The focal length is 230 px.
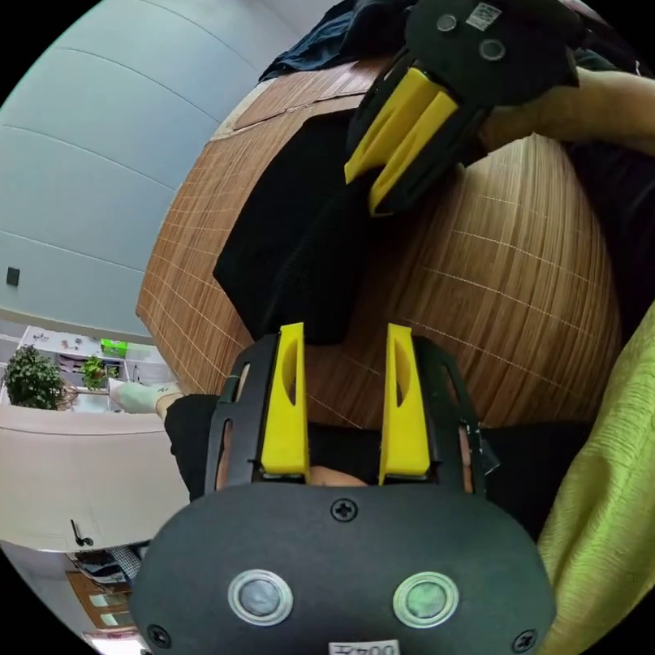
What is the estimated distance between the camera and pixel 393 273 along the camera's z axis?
28.3 centimetres

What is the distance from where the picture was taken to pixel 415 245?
27.1 centimetres

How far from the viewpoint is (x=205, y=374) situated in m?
0.470

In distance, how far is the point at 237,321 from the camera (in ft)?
1.416

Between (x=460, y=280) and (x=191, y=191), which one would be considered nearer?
(x=460, y=280)

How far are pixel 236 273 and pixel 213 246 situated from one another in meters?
0.291

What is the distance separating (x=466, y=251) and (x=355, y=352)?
0.191 metres

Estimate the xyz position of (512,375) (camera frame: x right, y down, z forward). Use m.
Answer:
(0.203, 0.053, 0.198)

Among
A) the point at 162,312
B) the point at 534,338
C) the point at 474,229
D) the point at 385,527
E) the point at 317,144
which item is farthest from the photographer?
the point at 162,312

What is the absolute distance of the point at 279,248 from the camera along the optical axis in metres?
0.302

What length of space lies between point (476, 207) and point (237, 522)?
0.349m

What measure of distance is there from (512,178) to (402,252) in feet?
0.639

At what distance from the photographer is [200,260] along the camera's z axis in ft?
1.885

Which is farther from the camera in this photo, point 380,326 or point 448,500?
point 380,326

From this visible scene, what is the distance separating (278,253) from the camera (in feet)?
0.994

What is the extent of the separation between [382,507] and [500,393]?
0.241 meters

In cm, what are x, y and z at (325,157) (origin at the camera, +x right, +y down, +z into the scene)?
(-0.8, -24.7, 28.2)

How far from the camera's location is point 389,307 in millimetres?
279

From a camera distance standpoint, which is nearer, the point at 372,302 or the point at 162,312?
the point at 372,302

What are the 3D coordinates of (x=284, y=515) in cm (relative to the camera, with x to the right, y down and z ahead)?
(-1.1, 4.5, 4.4)

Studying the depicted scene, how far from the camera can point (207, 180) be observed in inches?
27.18

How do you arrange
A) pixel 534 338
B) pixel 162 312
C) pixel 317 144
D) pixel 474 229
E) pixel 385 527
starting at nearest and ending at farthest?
pixel 385 527
pixel 534 338
pixel 474 229
pixel 317 144
pixel 162 312

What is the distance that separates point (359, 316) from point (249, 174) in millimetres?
527
